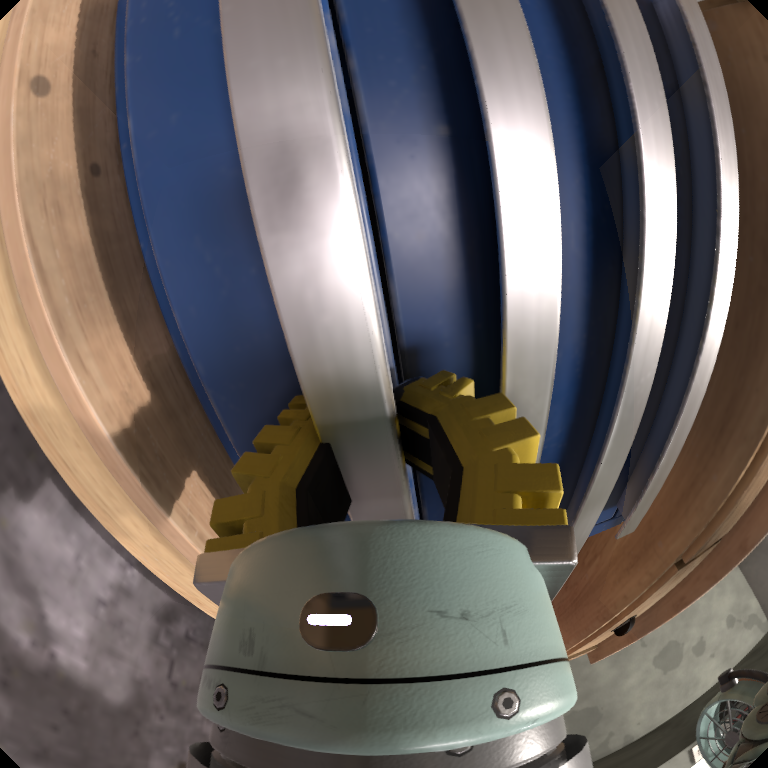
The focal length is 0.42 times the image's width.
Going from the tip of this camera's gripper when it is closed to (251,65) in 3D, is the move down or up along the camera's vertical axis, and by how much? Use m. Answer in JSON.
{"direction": "up", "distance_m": 0.088}

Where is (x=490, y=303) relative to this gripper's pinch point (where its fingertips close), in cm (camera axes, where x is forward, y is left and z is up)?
(1.5, -4.8, 5.3)

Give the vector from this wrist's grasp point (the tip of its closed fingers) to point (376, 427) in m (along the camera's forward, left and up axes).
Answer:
(-0.026, 0.001, 0.005)

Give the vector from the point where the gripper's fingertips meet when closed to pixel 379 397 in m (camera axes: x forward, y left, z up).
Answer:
(-0.031, 0.000, 0.014)

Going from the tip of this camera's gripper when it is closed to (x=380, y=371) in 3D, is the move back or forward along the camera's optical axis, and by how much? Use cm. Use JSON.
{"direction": "back", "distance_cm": 3.5}

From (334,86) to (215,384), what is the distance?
11.3cm

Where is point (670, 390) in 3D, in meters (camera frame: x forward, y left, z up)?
(0.159, -0.199, -0.005)

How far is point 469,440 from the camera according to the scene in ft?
0.263

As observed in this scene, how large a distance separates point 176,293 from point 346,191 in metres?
0.080

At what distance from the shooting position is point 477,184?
0.348ft

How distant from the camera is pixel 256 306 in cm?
10.4

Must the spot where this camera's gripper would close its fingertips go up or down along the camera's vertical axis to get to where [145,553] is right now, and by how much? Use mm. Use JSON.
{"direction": "down", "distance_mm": 88}

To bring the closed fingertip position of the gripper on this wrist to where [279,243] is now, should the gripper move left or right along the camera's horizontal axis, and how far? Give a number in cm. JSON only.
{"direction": "left", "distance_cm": 2.2}

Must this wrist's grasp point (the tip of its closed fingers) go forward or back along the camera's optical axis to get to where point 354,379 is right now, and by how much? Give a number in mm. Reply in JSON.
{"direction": "back", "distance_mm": 34}

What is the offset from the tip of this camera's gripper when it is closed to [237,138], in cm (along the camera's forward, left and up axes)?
(-6.7, 3.1, 7.2)

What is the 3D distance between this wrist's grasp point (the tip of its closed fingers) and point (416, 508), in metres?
0.073

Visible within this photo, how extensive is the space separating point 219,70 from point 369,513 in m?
0.169

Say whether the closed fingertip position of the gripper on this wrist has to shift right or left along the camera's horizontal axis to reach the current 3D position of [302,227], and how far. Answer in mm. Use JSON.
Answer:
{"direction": "left", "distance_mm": 17}

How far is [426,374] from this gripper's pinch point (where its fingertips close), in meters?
0.044

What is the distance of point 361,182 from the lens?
0.087m
